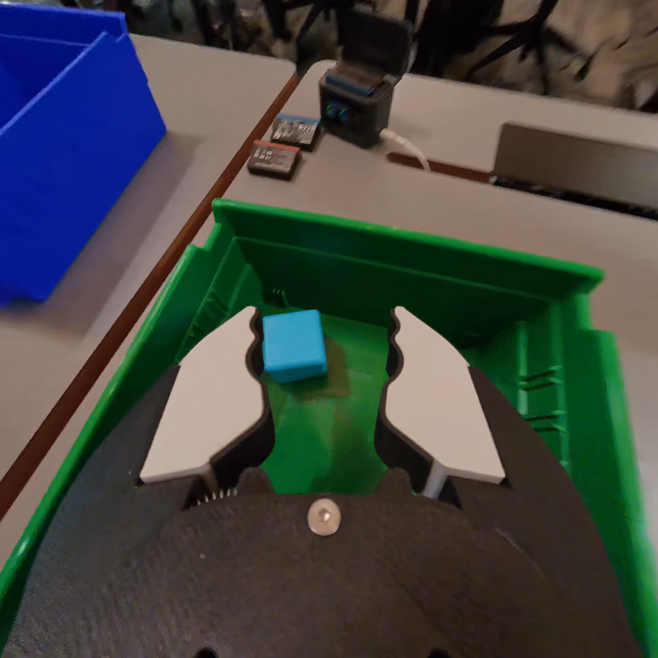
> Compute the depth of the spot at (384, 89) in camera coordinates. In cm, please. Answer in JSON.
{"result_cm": 29.0}
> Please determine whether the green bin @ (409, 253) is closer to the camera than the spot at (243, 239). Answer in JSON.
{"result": true}
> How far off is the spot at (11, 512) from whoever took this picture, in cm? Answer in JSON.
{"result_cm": 19.5}
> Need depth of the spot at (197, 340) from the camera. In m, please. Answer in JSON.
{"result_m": 0.165}
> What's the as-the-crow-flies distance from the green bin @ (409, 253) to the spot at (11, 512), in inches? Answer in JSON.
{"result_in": 12.7}
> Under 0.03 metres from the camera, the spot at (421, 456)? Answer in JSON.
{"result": false}
